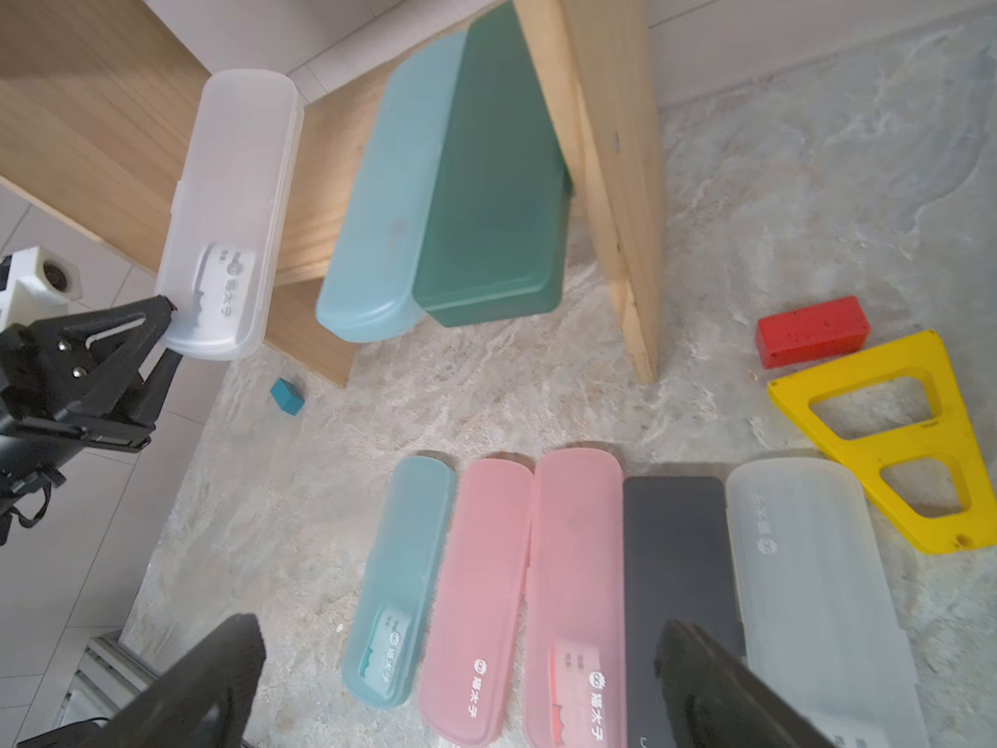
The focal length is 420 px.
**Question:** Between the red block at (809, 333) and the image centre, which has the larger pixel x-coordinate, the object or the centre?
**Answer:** the object

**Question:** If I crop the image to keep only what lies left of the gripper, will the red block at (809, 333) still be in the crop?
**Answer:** no

